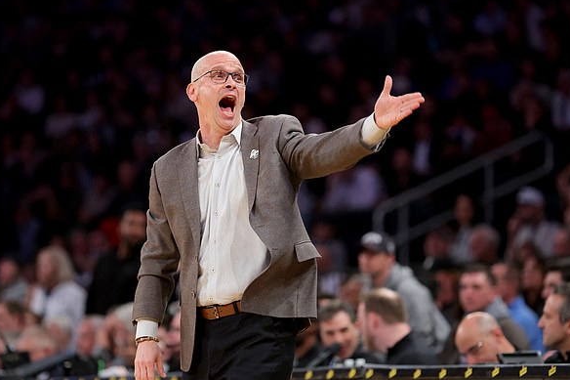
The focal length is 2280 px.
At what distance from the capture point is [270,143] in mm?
8102

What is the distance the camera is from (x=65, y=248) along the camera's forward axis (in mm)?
25948

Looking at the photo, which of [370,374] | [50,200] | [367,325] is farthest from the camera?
[50,200]

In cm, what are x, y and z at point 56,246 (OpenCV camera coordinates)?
(-246, 61, 2454)

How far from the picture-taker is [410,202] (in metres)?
22.5

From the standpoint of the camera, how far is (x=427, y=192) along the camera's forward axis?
22.4 metres

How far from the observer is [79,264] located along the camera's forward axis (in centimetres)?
2526

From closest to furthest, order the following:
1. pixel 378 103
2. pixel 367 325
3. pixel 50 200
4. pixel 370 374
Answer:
pixel 378 103
pixel 370 374
pixel 367 325
pixel 50 200

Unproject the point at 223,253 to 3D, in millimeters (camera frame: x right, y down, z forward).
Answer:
(-214, 223, 8015)

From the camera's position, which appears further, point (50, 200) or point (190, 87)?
point (50, 200)

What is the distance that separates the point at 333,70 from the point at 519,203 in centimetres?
558

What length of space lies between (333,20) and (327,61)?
5.69ft

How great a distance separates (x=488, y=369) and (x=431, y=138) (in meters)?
14.3

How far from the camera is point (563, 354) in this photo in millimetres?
11242

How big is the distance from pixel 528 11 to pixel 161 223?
16001 millimetres

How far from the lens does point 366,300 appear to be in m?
14.6

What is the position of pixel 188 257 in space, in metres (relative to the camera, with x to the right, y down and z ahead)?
(-0.35, 0.24, 8.19)

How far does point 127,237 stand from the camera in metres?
18.2

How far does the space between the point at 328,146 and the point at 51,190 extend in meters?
20.1

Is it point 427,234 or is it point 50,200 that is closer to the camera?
point 427,234

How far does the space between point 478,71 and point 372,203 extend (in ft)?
6.19

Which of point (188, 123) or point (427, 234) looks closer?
point (427, 234)

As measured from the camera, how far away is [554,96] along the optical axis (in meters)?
22.5
